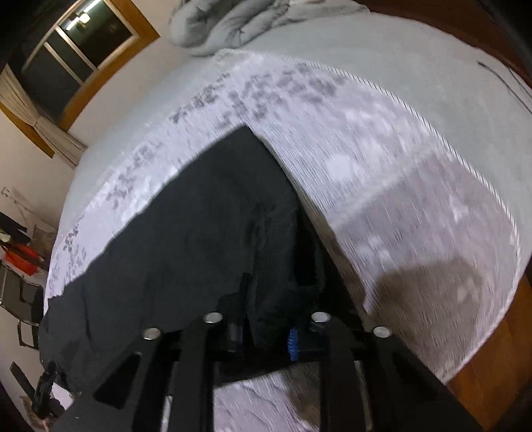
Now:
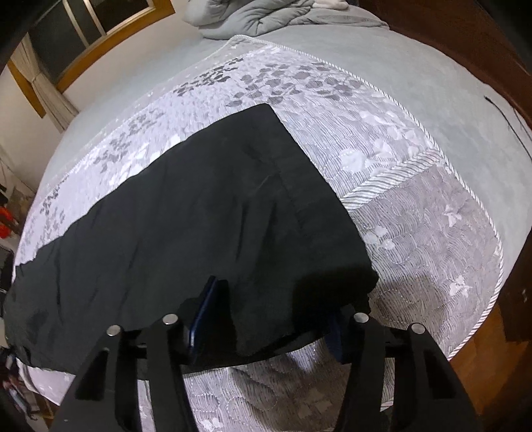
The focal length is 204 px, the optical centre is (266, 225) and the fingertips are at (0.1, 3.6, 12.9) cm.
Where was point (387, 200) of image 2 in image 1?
[380, 205]
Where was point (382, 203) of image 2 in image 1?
[374, 210]
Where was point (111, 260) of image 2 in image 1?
[129, 293]
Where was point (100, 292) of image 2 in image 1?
[124, 322]
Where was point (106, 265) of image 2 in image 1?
[126, 298]
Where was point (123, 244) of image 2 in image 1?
[138, 279]
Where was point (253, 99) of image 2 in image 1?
[239, 116]
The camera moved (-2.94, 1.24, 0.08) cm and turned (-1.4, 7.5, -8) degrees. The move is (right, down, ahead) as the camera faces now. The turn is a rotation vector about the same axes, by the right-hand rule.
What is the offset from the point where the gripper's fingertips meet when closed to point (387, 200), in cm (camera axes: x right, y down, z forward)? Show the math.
In image 1: (380, 205)
Lens distortion: too large to triangulate
Depth by eye ≈ 14.0 cm
Right of the camera ≈ 9.6 cm
Down from the camera ≈ -2.0 cm
Offset = (right, down, depth) − fingertips = (9.6, -2.0, 14.0) − (0.1, 3.6, 12.9) = (9.5, -5.6, 1.1) cm
Would the fingertips close on that exact spot? no
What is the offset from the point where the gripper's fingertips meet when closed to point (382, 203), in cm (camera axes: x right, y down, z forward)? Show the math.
In image 1: (374, 210)
Lens distortion: too large to triangulate
Depth by eye ≈ 14.0 cm
Right of the camera ≈ 9.1 cm
Down from the camera ≈ -1.7 cm
Offset = (right, down, depth) − fingertips = (9.1, -1.7, 14.0) − (0.1, 3.6, 12.9) = (9.0, -5.3, 1.1) cm
Would the fingertips close on that exact spot? no
